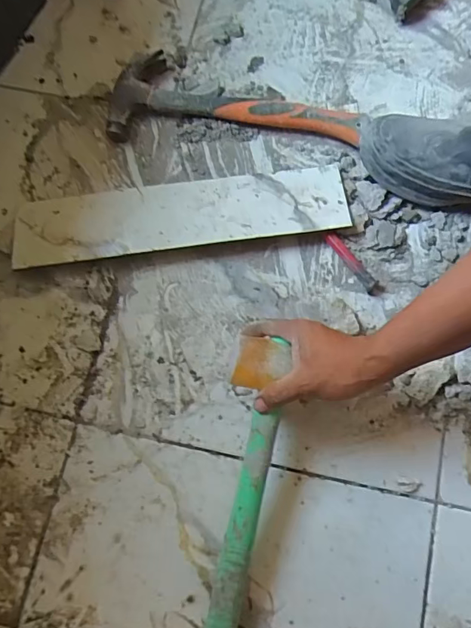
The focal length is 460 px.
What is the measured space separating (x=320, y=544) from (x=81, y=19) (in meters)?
0.767

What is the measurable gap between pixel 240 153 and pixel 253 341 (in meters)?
0.278

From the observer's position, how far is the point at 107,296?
22.26 inches

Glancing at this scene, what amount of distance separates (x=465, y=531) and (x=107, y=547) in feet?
1.240

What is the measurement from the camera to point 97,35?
675 millimetres

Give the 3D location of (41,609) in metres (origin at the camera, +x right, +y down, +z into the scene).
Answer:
(-0.200, 0.305, 0.488)

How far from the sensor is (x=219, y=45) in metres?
0.653

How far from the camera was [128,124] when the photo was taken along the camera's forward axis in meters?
0.607

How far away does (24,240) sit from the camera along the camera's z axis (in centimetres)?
56.4

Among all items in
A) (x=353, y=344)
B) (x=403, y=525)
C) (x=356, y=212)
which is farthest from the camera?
(x=356, y=212)

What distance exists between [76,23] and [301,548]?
758mm

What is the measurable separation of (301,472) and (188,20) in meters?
0.640

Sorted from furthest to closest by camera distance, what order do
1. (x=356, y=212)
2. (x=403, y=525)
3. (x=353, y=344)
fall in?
(x=356, y=212) → (x=403, y=525) → (x=353, y=344)

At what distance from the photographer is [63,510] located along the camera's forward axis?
510 millimetres

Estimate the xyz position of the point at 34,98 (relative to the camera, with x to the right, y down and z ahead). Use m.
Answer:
(-0.276, -0.296, 0.649)

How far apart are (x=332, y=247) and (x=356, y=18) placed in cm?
36.2

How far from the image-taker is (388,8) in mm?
655

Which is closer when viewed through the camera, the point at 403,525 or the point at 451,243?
the point at 403,525

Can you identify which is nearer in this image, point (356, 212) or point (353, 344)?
point (353, 344)

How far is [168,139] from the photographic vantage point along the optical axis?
62.0 centimetres

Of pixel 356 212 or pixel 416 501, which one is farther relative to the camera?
pixel 356 212

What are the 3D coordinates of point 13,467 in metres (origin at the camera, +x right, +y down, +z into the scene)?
(-0.244, 0.170, 0.523)

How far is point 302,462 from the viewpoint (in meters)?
0.505
